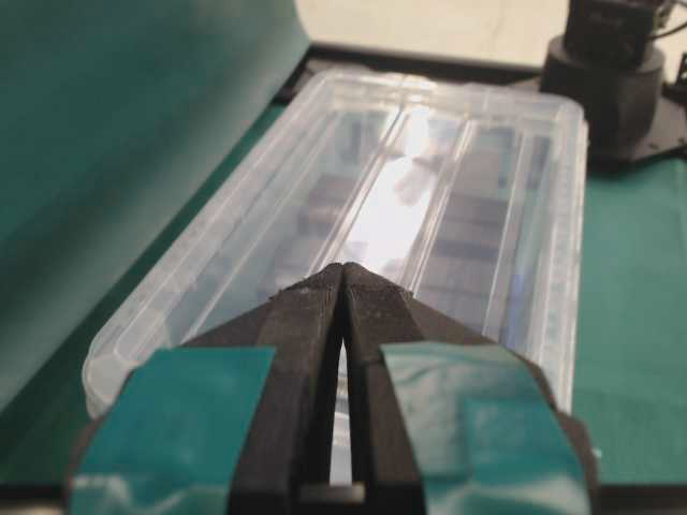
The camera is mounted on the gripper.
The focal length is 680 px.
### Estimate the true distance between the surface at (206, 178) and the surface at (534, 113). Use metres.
Approx. 0.357 m

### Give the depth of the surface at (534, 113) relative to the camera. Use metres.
Approx. 0.460 m

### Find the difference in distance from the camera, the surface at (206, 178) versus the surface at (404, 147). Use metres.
Approx. 0.191 m

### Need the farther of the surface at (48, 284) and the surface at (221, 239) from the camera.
The surface at (48, 284)

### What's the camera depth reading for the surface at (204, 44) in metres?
Approx. 0.673 m

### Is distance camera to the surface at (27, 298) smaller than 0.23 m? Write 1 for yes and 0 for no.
0

